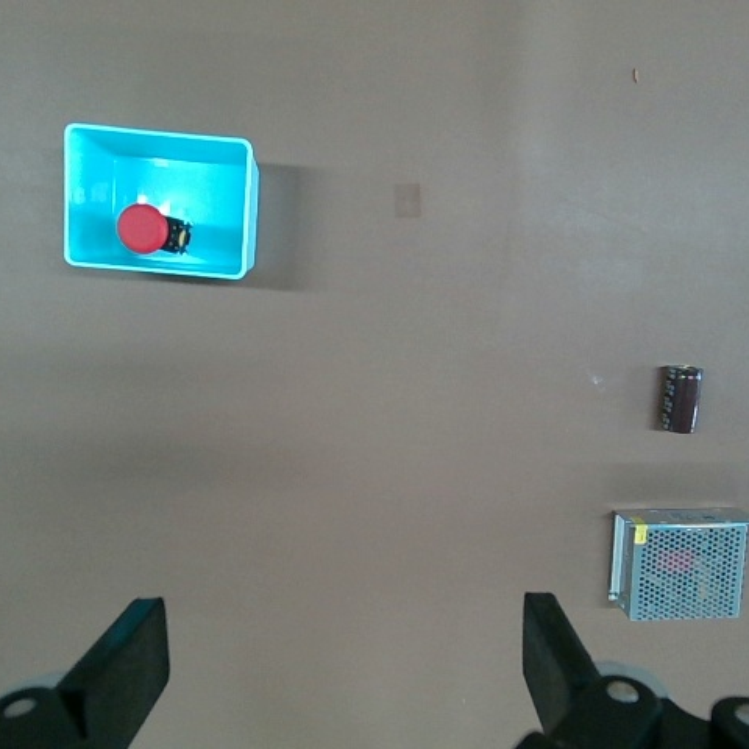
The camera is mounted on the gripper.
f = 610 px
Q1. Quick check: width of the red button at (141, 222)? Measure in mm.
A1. roughly 39 millimetres

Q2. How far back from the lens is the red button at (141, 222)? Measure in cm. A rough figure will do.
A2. About 46 centimetres from the camera.

